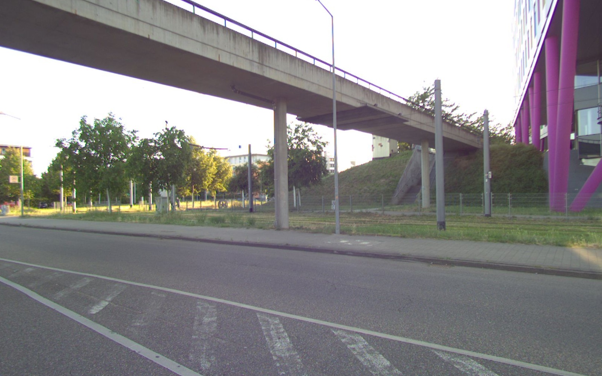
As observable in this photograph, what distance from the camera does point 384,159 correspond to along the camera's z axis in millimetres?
46253

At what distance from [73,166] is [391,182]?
98.2ft

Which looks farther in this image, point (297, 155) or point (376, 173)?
point (376, 173)

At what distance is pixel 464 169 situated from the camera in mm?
37068

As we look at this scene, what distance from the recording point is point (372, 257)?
991cm

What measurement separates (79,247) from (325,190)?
3417 cm

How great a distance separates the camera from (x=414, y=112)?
25830 mm

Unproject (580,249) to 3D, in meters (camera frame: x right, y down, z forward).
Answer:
(7.17, 1.53, 9.85)

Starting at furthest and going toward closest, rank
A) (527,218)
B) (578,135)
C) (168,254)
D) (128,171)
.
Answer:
(578,135), (128,171), (527,218), (168,254)

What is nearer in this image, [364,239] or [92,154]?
[364,239]

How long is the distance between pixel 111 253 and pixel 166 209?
19167 mm

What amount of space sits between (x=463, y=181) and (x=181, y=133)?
85.6 ft

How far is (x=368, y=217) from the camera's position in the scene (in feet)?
85.7

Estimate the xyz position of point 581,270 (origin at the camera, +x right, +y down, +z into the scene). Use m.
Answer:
(5.52, 1.58, 7.56)

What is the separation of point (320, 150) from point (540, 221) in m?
18.6

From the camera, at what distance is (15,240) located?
1442cm

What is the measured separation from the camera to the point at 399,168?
42.4 metres

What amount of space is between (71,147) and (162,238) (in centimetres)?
1747

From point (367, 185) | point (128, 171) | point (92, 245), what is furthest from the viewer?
point (367, 185)

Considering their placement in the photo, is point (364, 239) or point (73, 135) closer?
point (364, 239)

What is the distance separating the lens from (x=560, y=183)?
2394 cm

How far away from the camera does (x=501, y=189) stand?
106ft

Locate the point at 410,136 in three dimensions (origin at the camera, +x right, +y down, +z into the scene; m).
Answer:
(8.62, -3.93, 29.84)
